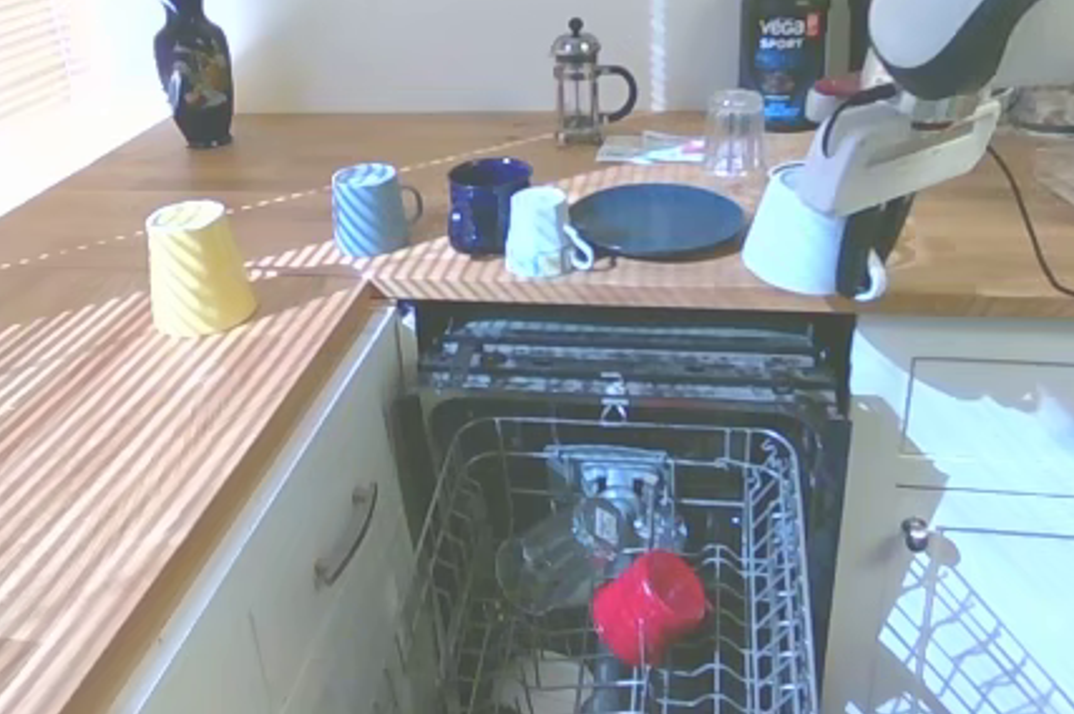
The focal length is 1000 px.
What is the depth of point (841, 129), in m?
0.728
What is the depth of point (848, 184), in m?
0.741
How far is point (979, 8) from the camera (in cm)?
57.0
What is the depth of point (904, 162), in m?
0.769
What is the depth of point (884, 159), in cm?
75.3
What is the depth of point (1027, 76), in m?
0.621
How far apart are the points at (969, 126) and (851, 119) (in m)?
0.146
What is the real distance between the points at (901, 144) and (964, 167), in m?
0.102
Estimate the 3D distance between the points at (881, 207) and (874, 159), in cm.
6.2
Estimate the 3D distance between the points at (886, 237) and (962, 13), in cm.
28.5
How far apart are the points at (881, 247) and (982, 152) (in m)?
0.116
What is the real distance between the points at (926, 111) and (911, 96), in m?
0.016
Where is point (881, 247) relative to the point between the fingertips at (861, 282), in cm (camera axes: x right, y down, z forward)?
0.5, -3.1, -3.1
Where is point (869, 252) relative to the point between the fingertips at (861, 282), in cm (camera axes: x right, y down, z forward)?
-0.7, -2.6, -3.5
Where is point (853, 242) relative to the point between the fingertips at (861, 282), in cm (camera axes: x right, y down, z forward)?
-1.6, -3.5, -2.5
